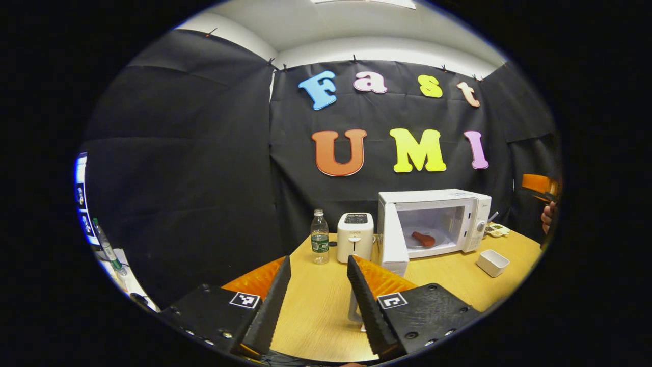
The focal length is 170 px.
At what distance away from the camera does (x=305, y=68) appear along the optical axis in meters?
0.853

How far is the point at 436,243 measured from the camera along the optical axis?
0.451m

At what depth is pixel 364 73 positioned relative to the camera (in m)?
0.810

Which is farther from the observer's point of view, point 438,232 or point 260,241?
point 260,241

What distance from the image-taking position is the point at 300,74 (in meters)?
0.864

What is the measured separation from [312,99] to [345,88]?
22.3 cm

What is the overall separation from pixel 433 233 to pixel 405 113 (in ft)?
2.472

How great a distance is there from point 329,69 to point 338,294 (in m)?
1.323

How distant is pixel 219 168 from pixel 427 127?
1.129 metres

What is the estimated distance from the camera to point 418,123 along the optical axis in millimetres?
773

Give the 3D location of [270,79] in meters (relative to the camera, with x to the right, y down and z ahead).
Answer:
(-0.346, -0.788, 0.811)

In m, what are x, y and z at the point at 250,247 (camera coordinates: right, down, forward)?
(-0.378, 0.363, 0.723)

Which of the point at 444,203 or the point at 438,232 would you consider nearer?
the point at 444,203

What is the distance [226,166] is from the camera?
643 millimetres

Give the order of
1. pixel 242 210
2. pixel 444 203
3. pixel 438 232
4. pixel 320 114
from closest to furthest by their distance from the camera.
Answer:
pixel 444 203
pixel 438 232
pixel 242 210
pixel 320 114

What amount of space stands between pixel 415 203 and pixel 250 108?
89.8 centimetres

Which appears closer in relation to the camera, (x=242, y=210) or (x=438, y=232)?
(x=438, y=232)

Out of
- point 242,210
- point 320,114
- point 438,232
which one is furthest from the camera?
point 320,114

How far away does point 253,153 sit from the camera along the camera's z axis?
0.764m

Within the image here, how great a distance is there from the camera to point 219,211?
607 millimetres

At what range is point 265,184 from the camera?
83.1 centimetres

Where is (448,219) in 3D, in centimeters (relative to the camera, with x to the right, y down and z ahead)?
(48.5, 14.8, 48.4)

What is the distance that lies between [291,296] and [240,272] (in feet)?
1.692
